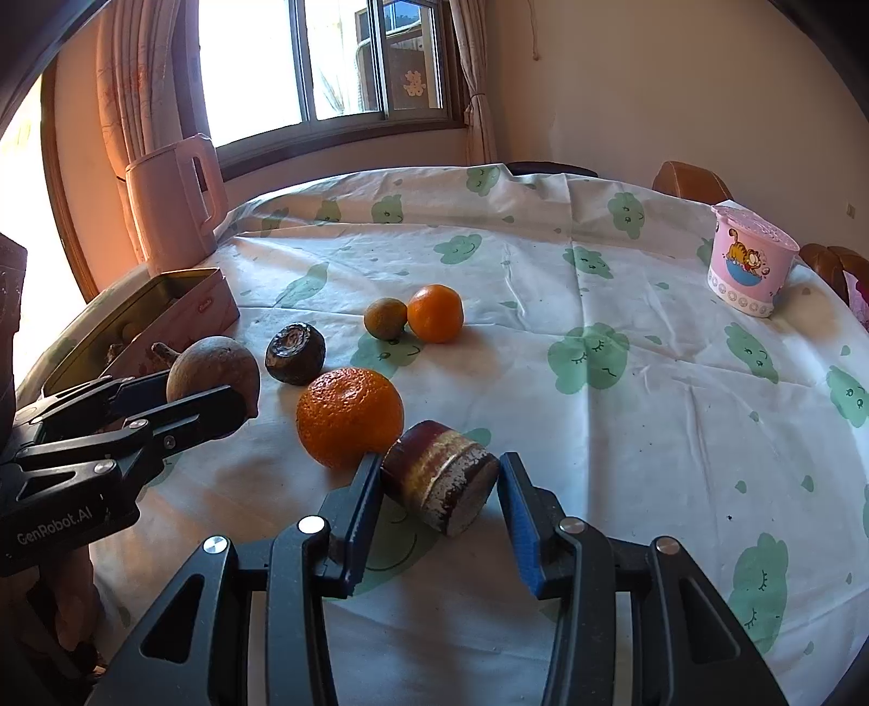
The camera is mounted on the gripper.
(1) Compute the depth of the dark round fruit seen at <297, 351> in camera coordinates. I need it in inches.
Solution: 6.8 inches.
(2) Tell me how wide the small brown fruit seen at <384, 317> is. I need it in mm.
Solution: 27 millimeters.
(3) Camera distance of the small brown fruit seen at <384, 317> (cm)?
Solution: 19.6 centimeters.
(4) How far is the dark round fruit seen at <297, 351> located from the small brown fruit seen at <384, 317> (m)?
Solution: 0.056 meters.
